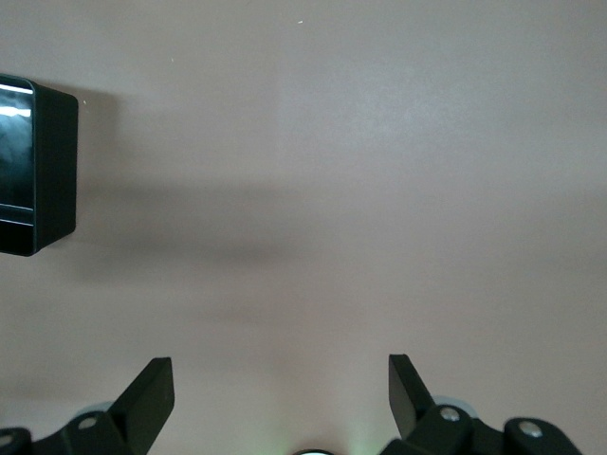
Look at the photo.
**Question:** depth from camera for the tray located at [43, 176]
**Answer:** The tray located at [43, 176] sits about 504 millimetres away.

**Question:** Depth estimate for the surface at [419, 70], please.
**Answer:** Approximately 533 millimetres.

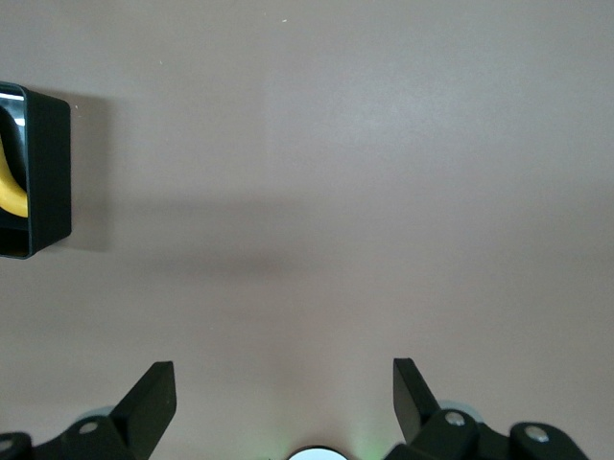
**Question:** depth from camera for the box located at [48, 172]
**Answer:** The box located at [48, 172] sits about 542 millimetres away.

**Question:** Depth estimate for the surface at [275, 264], please.
**Answer:** Approximately 625 millimetres.

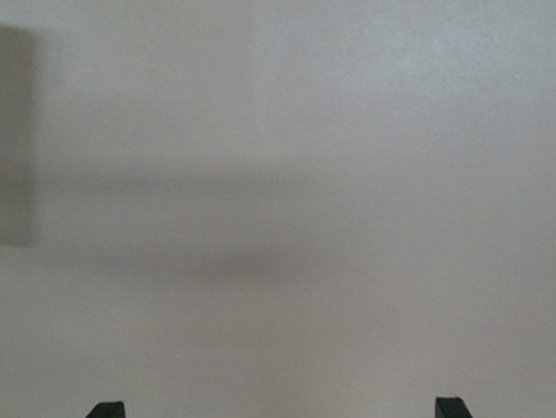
**Question:** depth from camera for the surface at [379, 334]
**Answer:** The surface at [379, 334] sits about 628 millimetres away.

**Question:** Depth estimate for the surface at [510, 293], please.
**Answer:** Approximately 599 millimetres.

